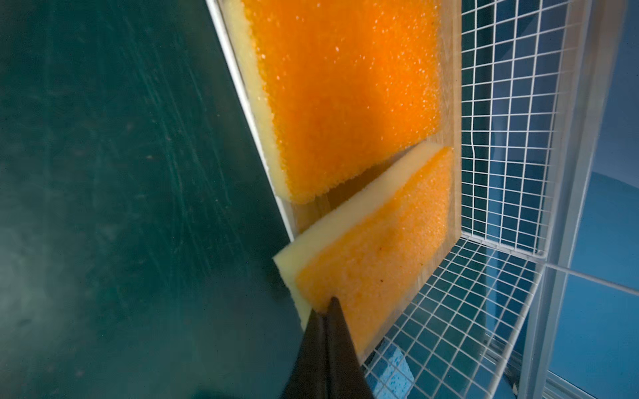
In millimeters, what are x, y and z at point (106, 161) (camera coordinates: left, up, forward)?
(73, 7, 76)

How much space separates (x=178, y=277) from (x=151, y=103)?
66 mm

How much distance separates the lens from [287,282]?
0.084 m

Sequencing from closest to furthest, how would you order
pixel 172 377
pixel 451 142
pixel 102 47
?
pixel 102 47, pixel 172 377, pixel 451 142

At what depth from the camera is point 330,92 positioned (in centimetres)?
8.6

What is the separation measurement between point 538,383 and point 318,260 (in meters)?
0.503

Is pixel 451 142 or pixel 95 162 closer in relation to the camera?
pixel 95 162

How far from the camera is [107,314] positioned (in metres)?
0.083

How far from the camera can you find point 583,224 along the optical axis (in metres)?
0.272

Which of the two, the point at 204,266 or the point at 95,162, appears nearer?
the point at 95,162

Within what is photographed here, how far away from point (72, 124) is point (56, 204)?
24 millimetres

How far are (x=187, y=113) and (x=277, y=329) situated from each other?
0.118 meters

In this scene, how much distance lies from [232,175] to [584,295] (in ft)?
1.526

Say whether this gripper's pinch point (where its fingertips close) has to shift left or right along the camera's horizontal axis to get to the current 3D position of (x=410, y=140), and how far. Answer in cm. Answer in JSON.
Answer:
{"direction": "right", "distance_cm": 5.0}

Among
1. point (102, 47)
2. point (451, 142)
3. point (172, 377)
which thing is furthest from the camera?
point (451, 142)

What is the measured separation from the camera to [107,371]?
0.086 metres

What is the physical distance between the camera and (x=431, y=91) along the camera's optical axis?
0.130 meters

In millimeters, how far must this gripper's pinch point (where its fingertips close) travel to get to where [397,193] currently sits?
62

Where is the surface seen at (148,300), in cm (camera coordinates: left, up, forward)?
(7.0, -4.4, 9.0)

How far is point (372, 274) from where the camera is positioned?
105 millimetres

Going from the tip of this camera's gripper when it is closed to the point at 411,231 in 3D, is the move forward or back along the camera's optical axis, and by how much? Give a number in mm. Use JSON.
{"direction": "forward", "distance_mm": 28}

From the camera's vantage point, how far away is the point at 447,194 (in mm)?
144

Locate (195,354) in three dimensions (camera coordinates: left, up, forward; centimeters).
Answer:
(5.9, -7.5, 10.5)

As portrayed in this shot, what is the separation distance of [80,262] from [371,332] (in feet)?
0.402

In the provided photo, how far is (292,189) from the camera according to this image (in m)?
0.085

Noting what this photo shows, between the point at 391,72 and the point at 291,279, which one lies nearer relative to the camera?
the point at 291,279

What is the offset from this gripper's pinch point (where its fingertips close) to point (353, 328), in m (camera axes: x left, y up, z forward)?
(-0.016, -0.011, 0.008)
